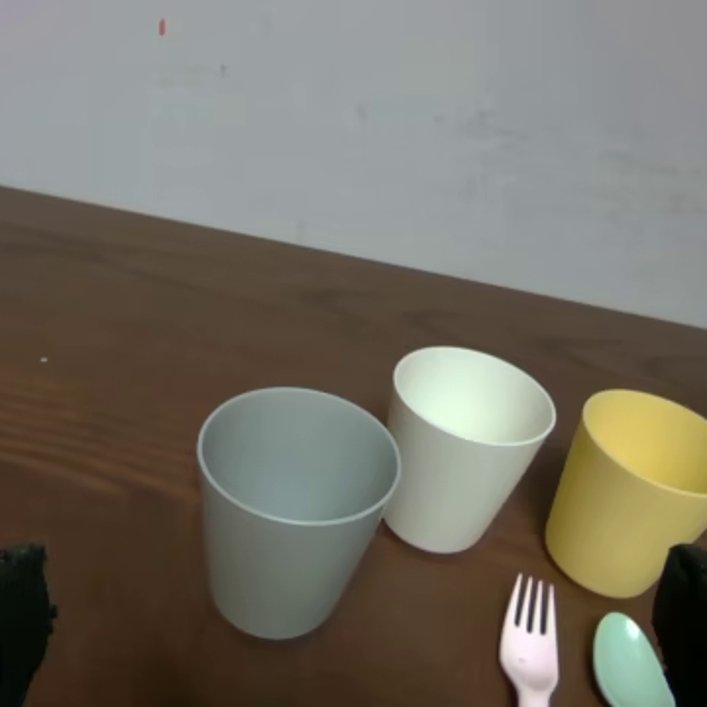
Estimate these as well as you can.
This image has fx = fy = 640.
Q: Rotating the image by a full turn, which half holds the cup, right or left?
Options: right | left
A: right
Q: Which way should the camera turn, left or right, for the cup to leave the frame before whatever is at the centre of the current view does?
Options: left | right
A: left
